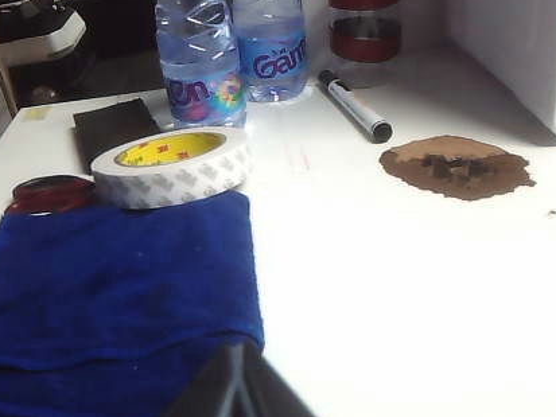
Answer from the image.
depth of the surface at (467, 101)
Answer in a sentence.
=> It's about 534 millimeters away.
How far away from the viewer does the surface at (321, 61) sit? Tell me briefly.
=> Around 645 millimeters.
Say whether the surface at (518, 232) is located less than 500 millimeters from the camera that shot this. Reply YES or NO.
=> YES
